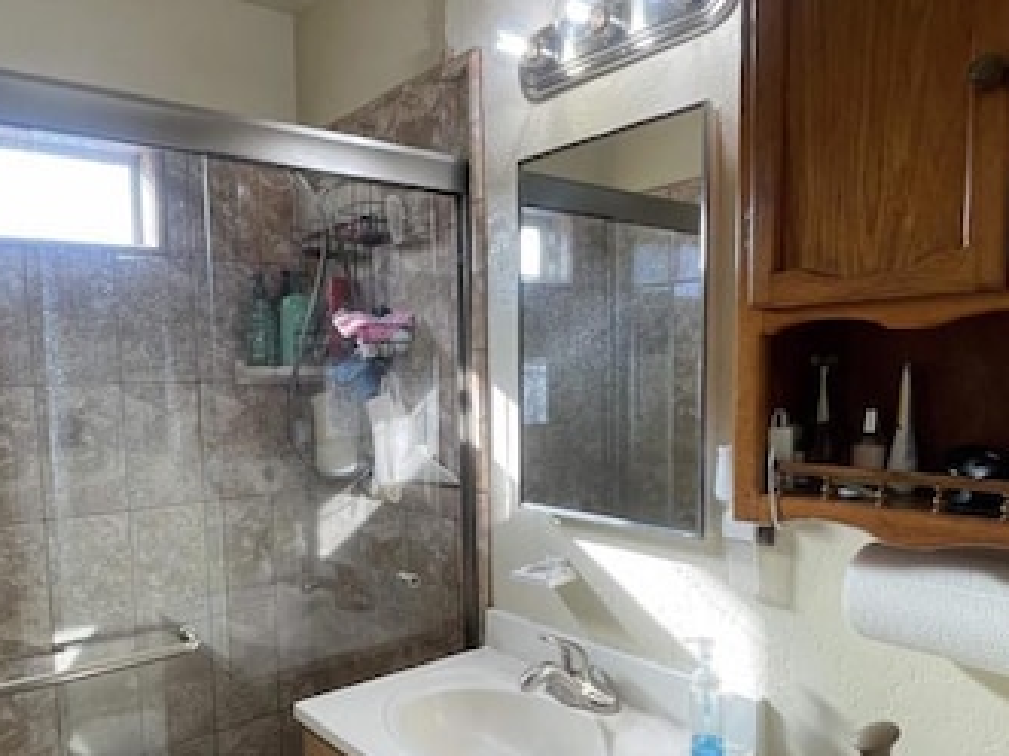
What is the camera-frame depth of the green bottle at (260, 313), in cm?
220.7
